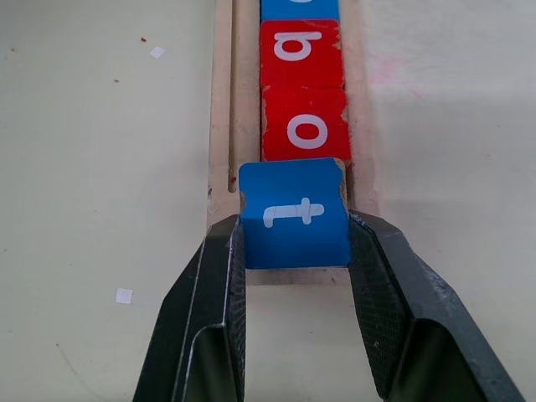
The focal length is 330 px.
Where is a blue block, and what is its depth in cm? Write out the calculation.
Location: (295, 213)
Endpoints: (241, 217), (347, 210)
Apparent span = √((347 - 241)² + (217 - 210)²) = 106 px
Physical span ≈ 3.0 cm
Distance = focal length · physical span / apparent span = 330 · 3.0 / 106 = 9.3 cm
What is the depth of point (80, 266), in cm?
11.8
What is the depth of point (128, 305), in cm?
11.5
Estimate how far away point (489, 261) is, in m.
0.118
